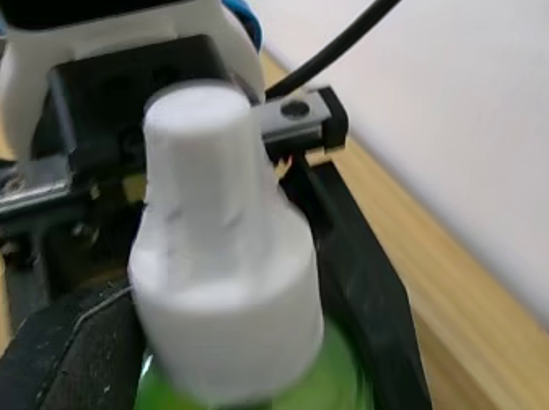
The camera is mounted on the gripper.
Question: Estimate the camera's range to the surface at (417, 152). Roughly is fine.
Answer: Along the camera's viewing axis, the surface at (417, 152) is 413mm out.

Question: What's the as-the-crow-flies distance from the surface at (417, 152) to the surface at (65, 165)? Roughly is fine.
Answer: Between the surface at (417, 152) and the surface at (65, 165), the distance is 314mm.

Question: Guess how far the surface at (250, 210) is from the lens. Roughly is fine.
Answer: From the viewpoint of this photo, the surface at (250, 210) is 82mm away.

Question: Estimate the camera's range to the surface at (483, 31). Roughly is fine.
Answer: The distance between the lens and the surface at (483, 31) is 319mm.

